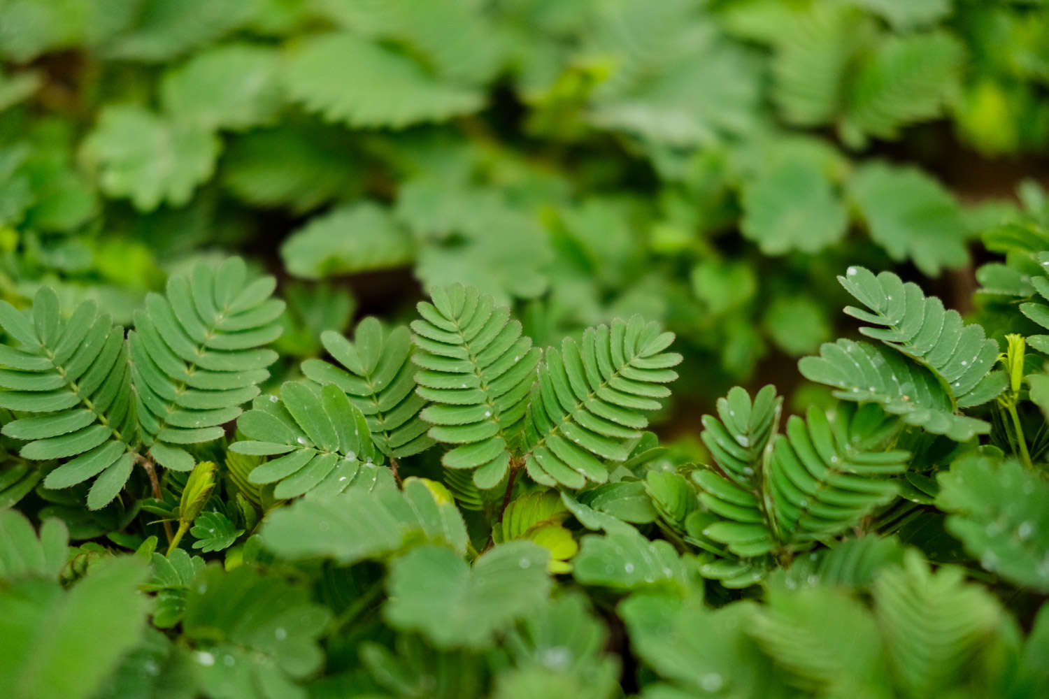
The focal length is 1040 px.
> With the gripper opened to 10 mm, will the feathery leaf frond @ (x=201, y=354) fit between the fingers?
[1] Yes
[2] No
2
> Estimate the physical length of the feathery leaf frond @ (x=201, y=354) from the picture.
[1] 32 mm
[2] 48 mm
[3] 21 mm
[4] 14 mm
1
